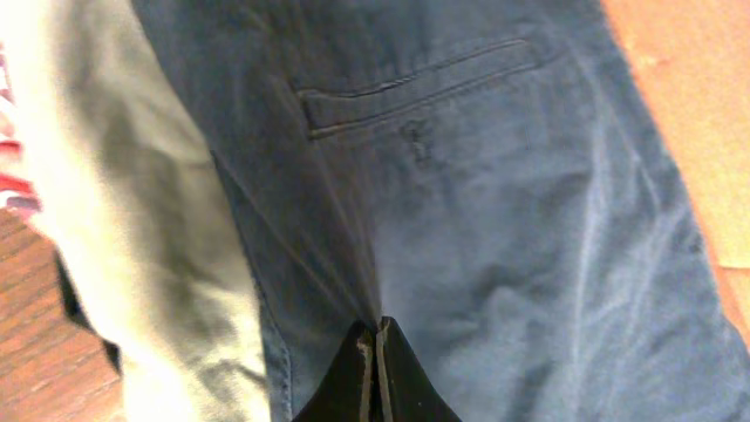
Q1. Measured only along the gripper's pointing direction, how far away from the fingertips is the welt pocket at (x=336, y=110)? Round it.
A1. 8 centimetres

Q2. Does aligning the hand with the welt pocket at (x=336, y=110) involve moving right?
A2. nope

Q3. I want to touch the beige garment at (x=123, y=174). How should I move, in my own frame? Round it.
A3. 9 centimetres to the left, 3 centimetres up, 5 centimetres forward

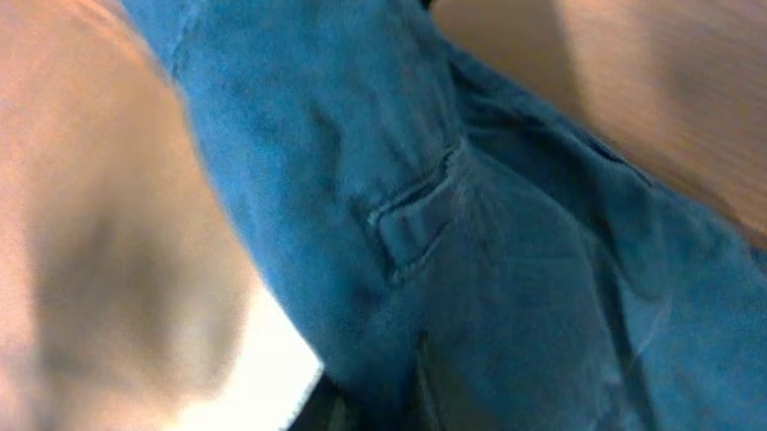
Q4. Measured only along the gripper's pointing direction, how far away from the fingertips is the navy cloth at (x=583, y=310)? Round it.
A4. 14 centimetres

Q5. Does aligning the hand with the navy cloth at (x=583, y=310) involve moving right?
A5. yep

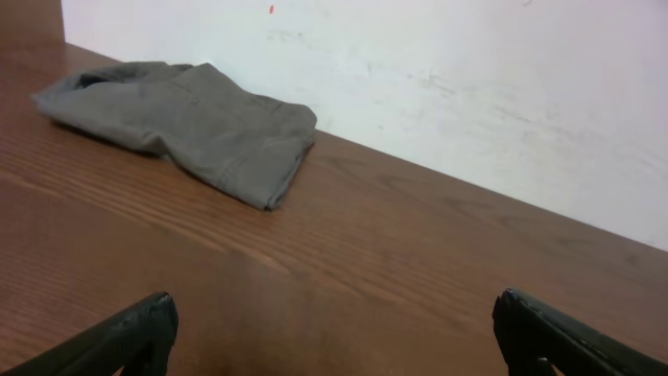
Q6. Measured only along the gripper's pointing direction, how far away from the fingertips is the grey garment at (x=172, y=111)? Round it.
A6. 35 centimetres

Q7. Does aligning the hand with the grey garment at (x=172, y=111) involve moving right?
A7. nope

